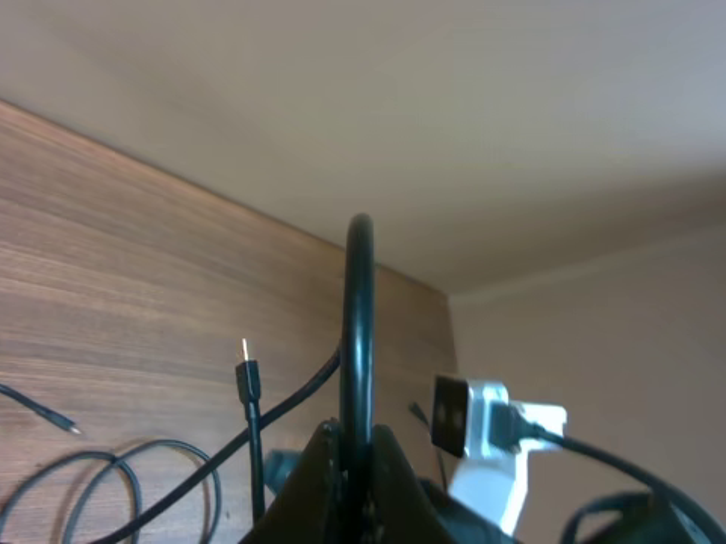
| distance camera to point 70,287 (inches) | 17.7 |
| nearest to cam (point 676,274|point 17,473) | point 17,473 |
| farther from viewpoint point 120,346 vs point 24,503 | point 120,346 |
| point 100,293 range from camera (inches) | 18.5 |
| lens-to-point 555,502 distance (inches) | 32.8 |
